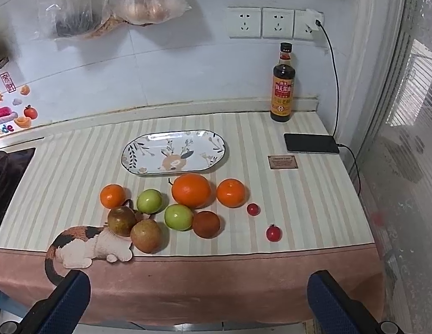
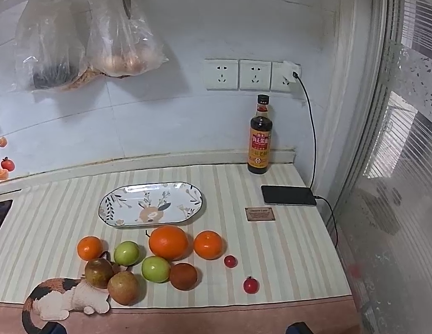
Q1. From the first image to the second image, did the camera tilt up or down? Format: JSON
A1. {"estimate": "up"}

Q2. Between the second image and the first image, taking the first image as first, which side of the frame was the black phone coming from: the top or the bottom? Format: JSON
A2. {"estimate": "the top"}

